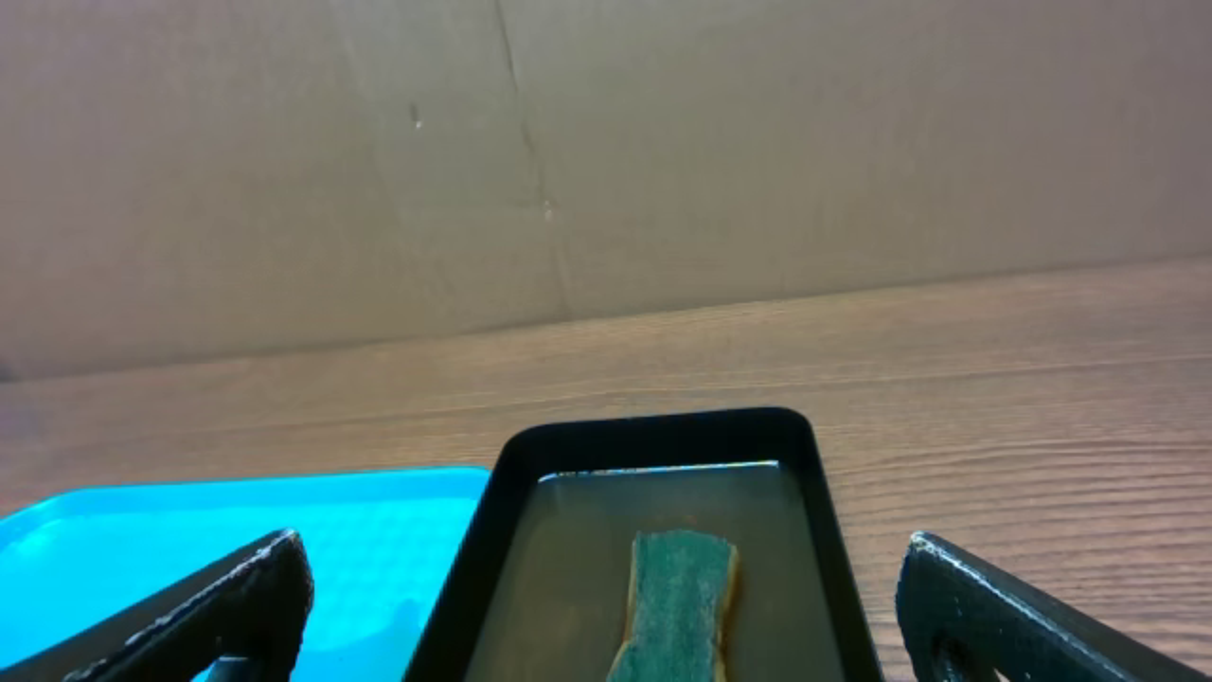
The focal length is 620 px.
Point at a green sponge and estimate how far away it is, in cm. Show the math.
Pixel: (684, 561)
Endpoints: (628, 603), (724, 615)
Size in the image = sqrt((724 - 628)^2 + (615 - 603)^2) = 97 px
Real size ≈ 4.3 cm
Distance from the camera = focal length * real size / size in the image = 620 * 4.3 / 97 = 27.5 cm
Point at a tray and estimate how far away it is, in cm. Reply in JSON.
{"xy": [712, 472], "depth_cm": 38.8}
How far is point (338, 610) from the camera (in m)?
0.343
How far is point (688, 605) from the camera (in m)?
0.271
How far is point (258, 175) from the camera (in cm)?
62.9
